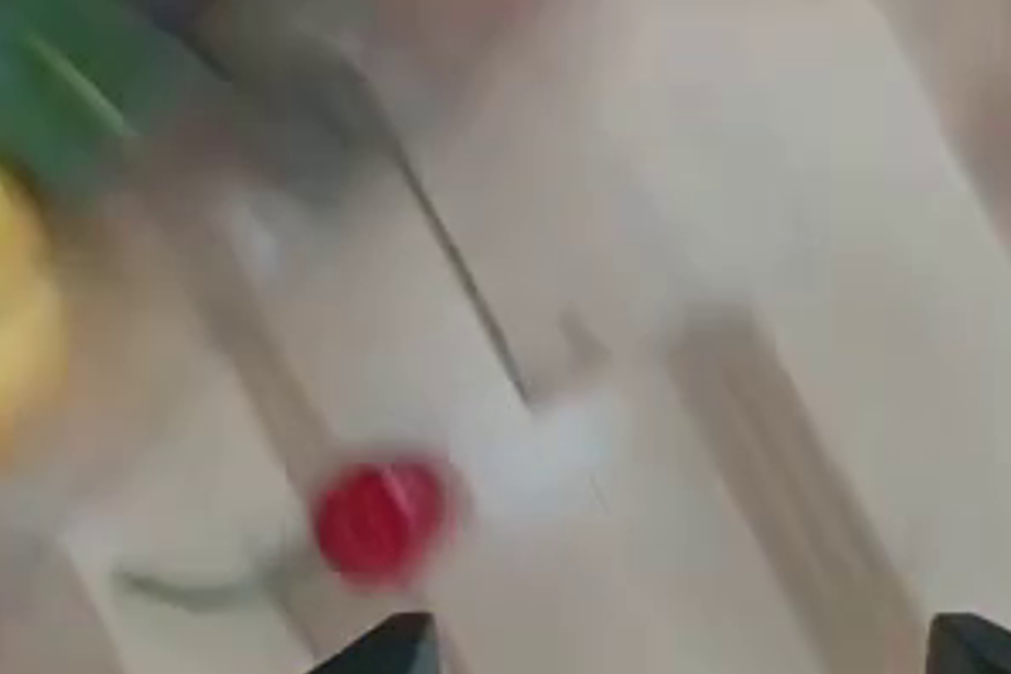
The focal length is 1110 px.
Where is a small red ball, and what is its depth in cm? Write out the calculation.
Position in the image: (379, 519)
Endpoints: (314, 539), (450, 508)
Apparent size = √((450 − 314)² + (539 − 508)²) = 139 px
Real size ≈ 2.3 cm
Depth = focal length × real size / apparent size = 1110 × 2.3 / 139 = 18.4 cm
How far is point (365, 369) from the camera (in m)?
0.200
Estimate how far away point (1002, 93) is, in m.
0.194
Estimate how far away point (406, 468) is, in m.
0.189
